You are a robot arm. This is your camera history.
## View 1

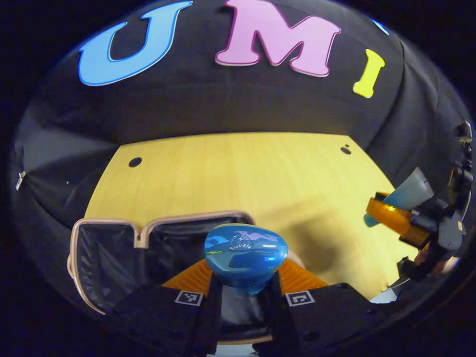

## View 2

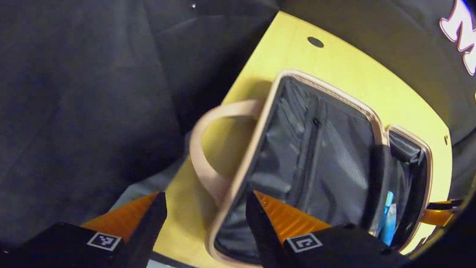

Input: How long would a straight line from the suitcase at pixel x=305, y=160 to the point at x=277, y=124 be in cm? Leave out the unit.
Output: 6.5
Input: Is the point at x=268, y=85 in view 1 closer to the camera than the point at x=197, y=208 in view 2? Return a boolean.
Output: false
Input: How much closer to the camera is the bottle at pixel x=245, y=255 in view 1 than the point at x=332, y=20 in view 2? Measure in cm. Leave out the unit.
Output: 37.7
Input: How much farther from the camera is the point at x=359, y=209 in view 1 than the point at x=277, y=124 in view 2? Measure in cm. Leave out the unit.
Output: 14.1
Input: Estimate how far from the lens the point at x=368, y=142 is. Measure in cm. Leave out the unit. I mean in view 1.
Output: 70.0
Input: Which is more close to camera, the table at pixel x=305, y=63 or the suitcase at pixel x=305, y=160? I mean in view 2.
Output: suitcase
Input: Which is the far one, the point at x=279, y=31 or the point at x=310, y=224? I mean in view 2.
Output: point at x=279, y=31
